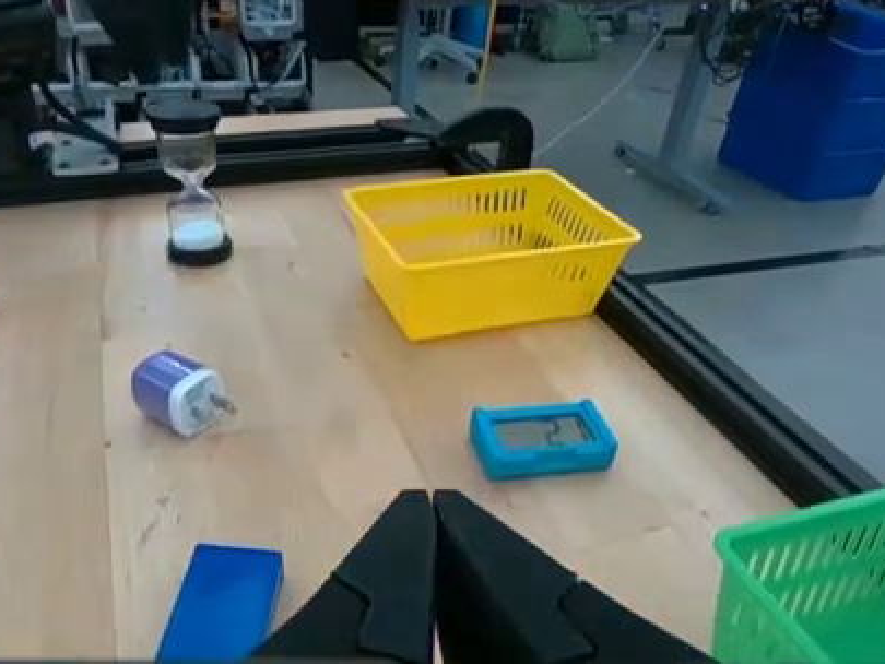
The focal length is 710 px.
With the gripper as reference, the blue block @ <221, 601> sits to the left.
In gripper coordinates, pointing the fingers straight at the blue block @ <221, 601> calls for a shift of 0.061 m to the left and 0.104 m down.
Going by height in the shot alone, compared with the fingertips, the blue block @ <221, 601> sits lower.
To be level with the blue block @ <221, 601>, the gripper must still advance 0.117 m.
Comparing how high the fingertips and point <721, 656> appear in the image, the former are higher.
